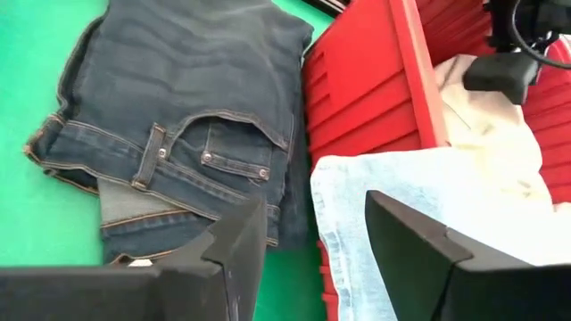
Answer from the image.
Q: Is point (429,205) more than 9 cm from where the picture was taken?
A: Yes
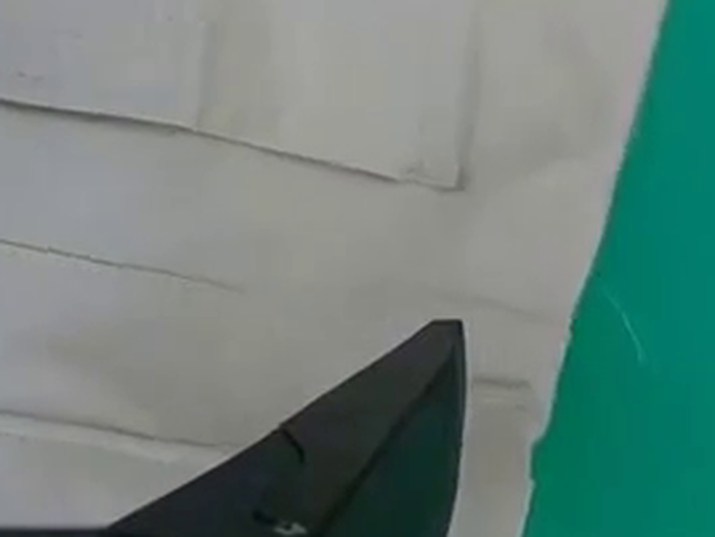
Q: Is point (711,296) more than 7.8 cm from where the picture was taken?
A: Yes
